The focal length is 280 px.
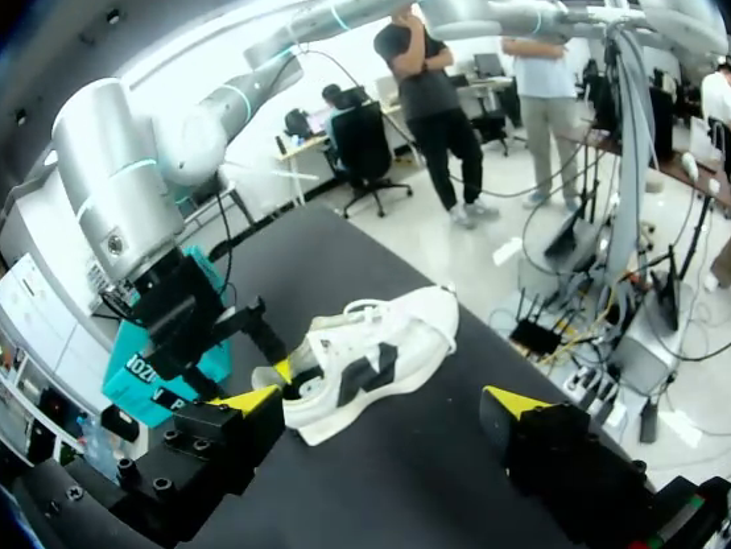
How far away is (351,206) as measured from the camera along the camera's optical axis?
8.864ft

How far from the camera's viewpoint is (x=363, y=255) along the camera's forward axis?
611 mm

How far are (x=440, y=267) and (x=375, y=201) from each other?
124.4cm

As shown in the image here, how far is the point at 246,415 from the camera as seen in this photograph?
7.5cm

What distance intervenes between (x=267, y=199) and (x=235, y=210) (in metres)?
0.402

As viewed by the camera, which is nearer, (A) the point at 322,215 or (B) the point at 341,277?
(B) the point at 341,277

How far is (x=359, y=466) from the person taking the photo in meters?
0.277

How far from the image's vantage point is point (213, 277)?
0.689 metres

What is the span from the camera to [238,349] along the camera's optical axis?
52.2 centimetres

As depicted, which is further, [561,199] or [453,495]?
[561,199]

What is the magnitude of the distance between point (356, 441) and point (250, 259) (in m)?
0.681

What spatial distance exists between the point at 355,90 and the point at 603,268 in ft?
6.295

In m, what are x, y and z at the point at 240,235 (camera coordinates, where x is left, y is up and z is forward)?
(1.517, 0.478, 3.132)

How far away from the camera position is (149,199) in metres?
0.174

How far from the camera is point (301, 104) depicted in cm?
271.1

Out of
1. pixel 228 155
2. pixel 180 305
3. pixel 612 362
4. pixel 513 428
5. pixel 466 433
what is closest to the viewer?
pixel 513 428

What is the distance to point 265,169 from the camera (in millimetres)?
2900

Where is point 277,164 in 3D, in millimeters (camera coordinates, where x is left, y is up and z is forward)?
(1020, 1268, 2929)

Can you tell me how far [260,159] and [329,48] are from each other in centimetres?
157.6

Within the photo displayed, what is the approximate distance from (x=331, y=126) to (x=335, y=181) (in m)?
1.472

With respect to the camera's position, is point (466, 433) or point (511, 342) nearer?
point (466, 433)

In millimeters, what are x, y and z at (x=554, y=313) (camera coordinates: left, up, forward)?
(-776, -156, 948)

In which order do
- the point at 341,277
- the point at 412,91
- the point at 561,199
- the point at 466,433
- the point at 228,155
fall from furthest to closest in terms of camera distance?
1. the point at 228,155
2. the point at 561,199
3. the point at 412,91
4. the point at 341,277
5. the point at 466,433
